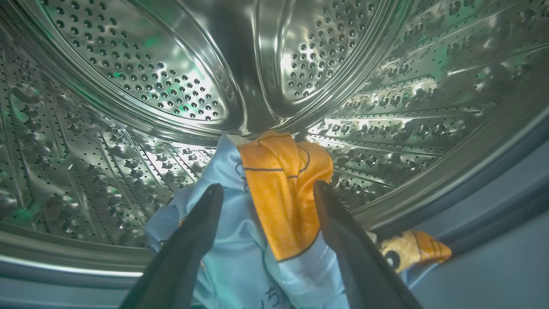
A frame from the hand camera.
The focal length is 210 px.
- the surface at (42, 292) or the surface at (295, 130) in front: The surface at (42, 292)
- the surface at (81, 292) distance from lens: 124 mm
- the surface at (102, 283) depth: 129 mm
- the surface at (46, 291) distance from viewpoint: 117 mm
- 3D dist the surface at (81, 292) to the surface at (46, 291): 19 mm
